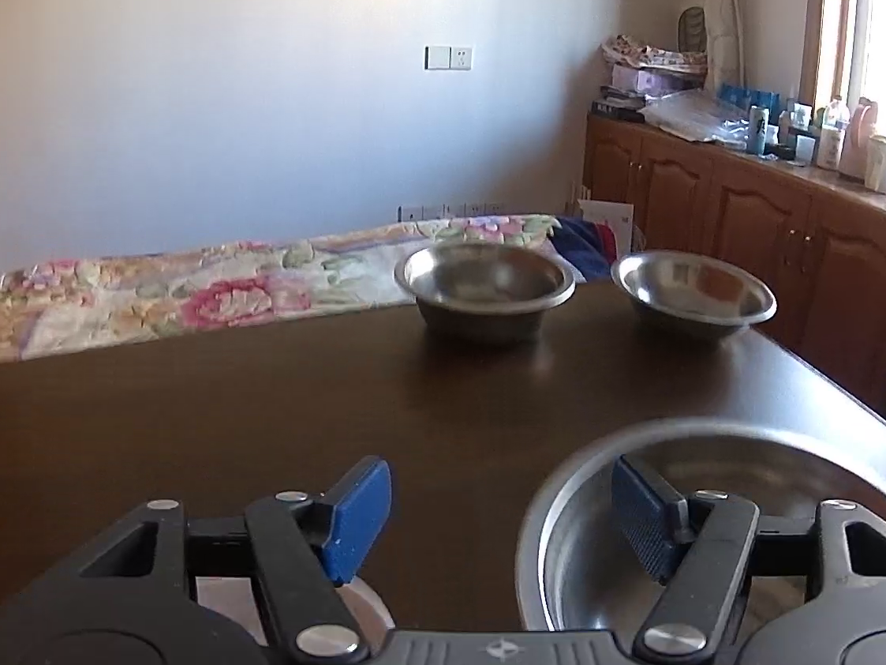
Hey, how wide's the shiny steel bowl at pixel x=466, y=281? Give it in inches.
about 4.3 in

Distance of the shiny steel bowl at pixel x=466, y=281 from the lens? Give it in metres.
about 0.454 m

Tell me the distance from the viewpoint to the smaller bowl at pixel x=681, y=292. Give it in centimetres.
about 47.3 cm

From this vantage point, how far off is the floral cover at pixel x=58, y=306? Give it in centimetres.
about 89.9 cm

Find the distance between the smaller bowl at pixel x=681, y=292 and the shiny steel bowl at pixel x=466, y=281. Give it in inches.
about 7.0 in

